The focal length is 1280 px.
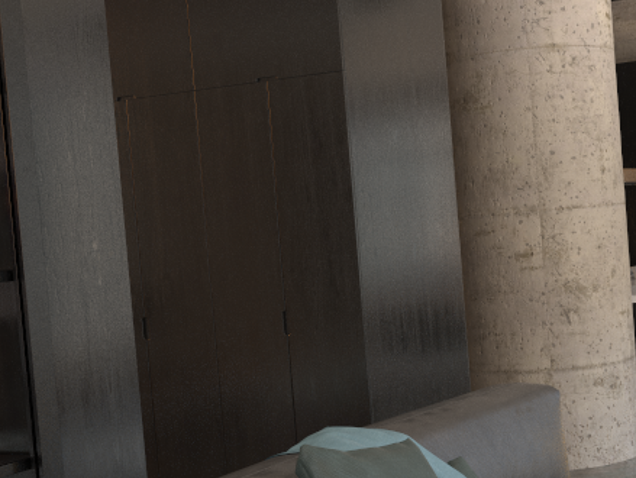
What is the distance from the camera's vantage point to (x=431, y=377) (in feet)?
18.8

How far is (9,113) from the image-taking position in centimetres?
355

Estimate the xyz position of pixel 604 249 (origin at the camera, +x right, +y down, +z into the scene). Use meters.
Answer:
(1.71, 0.06, 7.55)

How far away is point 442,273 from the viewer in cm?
590

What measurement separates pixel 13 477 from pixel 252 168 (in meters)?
2.08

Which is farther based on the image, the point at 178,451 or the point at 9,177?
the point at 178,451

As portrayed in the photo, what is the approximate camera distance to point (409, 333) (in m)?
5.57

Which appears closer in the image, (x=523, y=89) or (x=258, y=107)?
(x=258, y=107)

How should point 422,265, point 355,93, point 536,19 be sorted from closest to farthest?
point 355,93
point 422,265
point 536,19

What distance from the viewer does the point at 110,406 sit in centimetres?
381

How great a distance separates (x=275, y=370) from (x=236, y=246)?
1.80 ft

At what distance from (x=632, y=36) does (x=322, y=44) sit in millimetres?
9016

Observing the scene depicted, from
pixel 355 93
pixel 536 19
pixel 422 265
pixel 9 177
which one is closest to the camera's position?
pixel 9 177

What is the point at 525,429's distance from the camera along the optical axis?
2.83 meters

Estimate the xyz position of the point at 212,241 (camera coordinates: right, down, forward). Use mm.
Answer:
(-447, 11, 5584)

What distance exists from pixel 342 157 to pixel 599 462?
3.22 meters

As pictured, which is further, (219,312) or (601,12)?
(601,12)

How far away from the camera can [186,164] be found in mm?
5635

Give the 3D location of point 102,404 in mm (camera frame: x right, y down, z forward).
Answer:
(-616, 479, 3775)

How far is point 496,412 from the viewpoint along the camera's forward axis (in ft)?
9.11

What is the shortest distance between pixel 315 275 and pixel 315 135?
576 mm

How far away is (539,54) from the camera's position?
7.45m

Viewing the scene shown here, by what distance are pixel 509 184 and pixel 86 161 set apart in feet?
13.6
